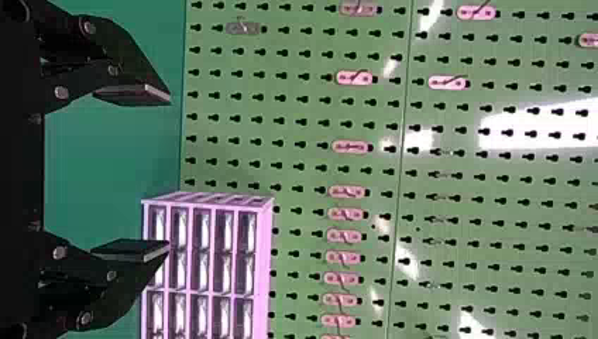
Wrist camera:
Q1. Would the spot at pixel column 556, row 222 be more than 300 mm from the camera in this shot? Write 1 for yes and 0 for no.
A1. 1

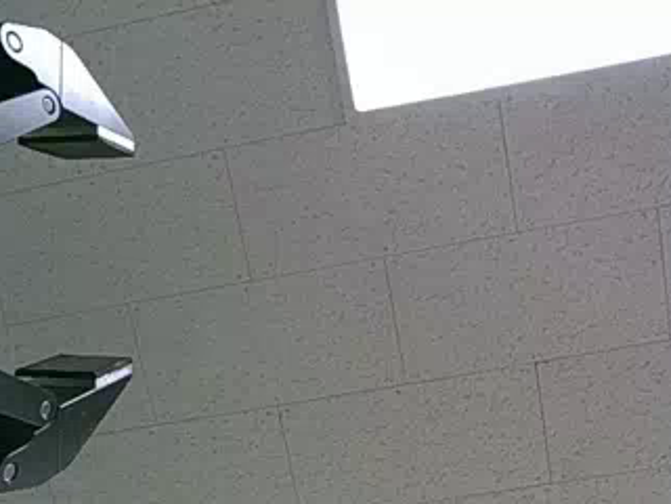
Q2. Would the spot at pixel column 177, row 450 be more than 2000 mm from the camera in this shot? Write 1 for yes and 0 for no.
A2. 0

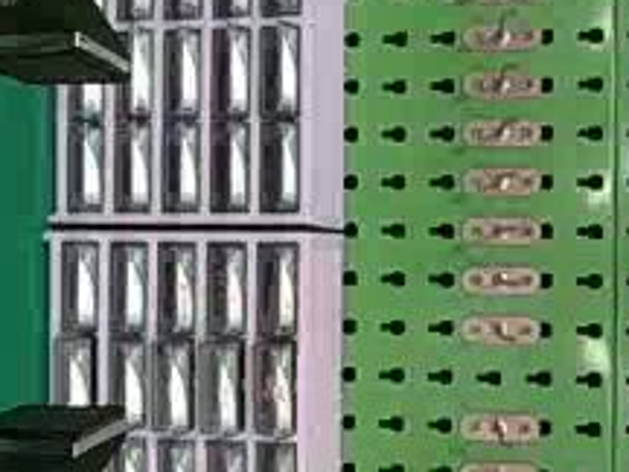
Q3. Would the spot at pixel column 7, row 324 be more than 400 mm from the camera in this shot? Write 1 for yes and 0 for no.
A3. 1

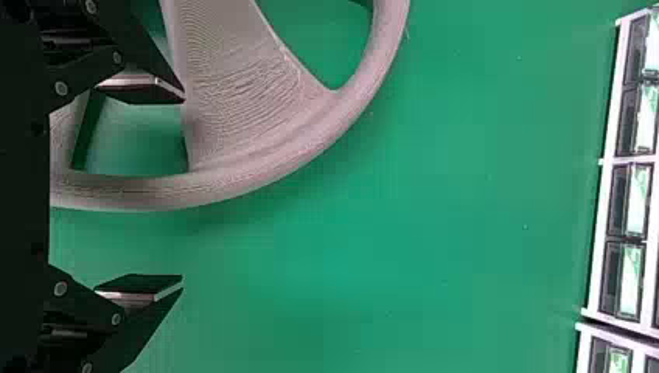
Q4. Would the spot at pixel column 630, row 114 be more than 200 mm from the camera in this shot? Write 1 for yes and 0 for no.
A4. 1

